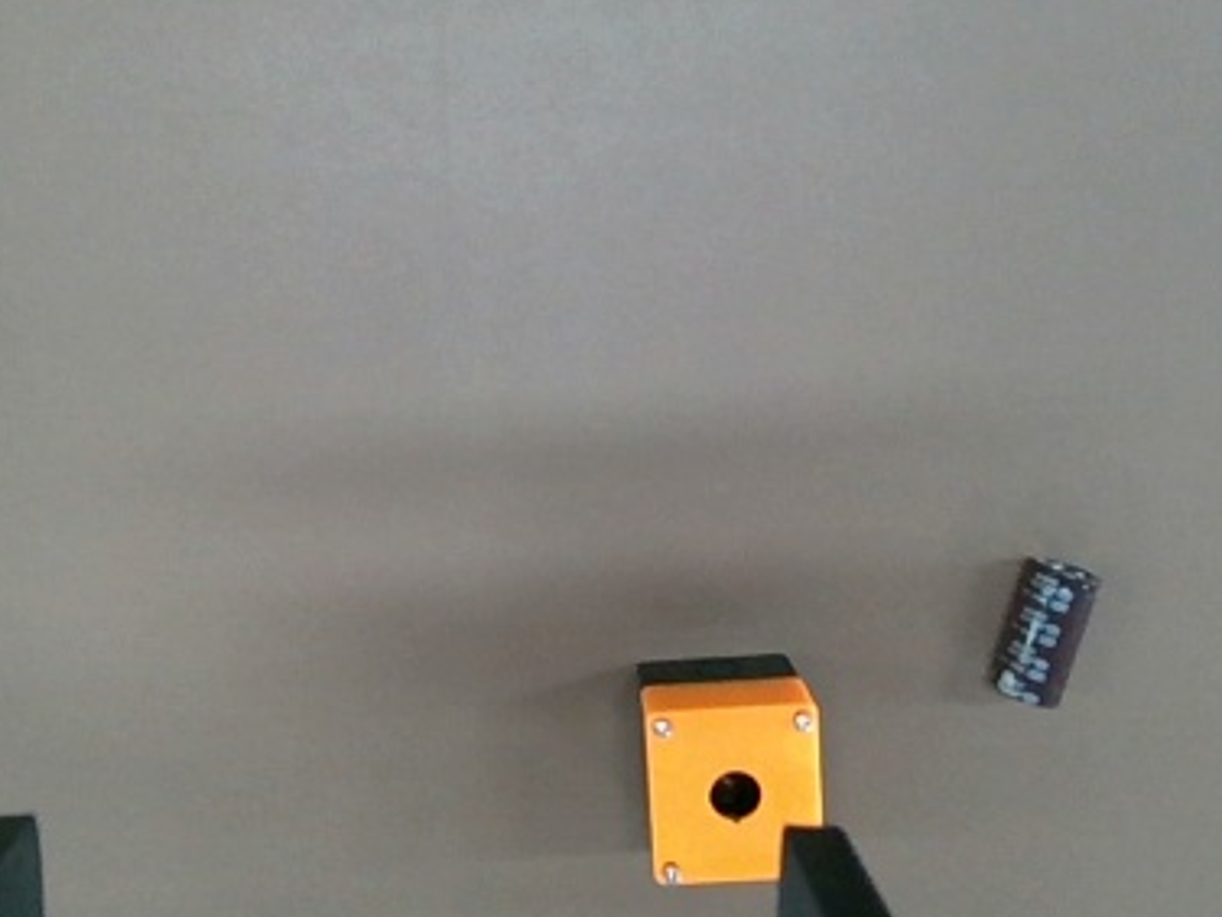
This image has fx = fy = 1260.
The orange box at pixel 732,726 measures 2.8in across.
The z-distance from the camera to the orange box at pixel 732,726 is 20.7in.
